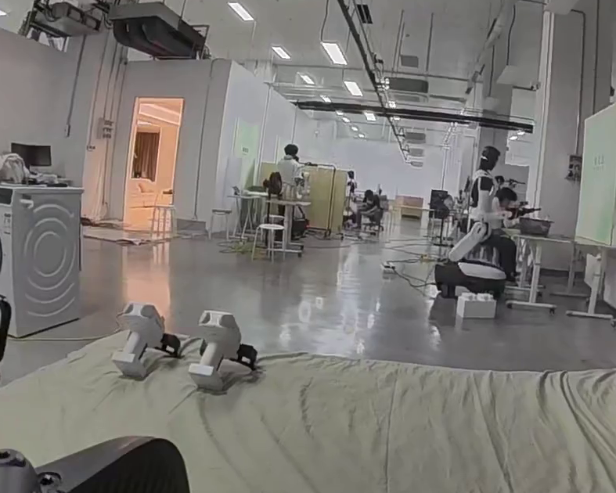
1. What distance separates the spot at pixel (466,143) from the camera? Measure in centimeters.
about 692.3 cm
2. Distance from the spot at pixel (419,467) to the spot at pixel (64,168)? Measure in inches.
about 303.3 in
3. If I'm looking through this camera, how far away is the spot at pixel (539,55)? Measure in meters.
about 6.225 m
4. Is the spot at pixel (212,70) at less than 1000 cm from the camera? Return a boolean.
true
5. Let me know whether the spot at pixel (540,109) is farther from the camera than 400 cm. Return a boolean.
true
